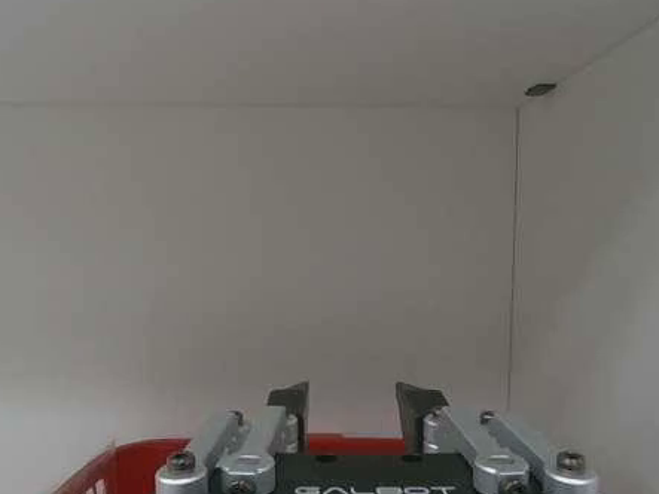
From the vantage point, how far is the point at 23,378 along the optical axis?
14.90 inches

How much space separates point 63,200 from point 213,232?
9.9cm

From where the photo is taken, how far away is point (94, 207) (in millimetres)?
375

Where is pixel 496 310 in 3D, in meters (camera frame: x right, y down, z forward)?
(0.108, 0.041, 0.375)

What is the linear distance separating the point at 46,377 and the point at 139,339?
0.219 feet

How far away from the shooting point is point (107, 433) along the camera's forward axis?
1.246 ft

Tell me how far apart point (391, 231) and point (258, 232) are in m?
0.086

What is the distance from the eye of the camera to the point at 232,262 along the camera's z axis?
14.81 inches

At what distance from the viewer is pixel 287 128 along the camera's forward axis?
37.4 centimetres

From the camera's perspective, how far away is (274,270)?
37.6 cm

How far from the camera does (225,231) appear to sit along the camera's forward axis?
0.376m

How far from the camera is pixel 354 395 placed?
0.378 meters

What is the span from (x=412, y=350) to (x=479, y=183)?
11.5 cm

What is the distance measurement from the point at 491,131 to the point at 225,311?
205 millimetres

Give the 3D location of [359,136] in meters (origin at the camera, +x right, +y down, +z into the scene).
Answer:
(0.019, -0.070, 0.374)

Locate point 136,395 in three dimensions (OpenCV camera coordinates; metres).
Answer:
(-0.128, 0.098, 0.380)

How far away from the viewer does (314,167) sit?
0.374 m

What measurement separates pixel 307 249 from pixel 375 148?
7.8 centimetres
